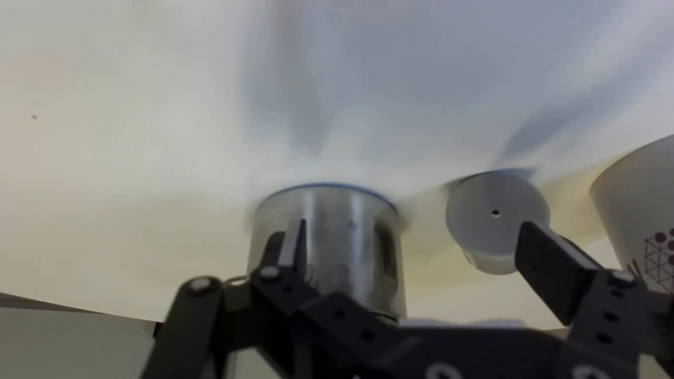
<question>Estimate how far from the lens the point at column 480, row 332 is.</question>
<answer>9.5 cm</answer>
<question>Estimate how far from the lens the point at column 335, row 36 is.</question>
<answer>12.9 cm</answer>
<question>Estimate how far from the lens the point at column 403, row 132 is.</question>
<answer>17.1 cm</answer>
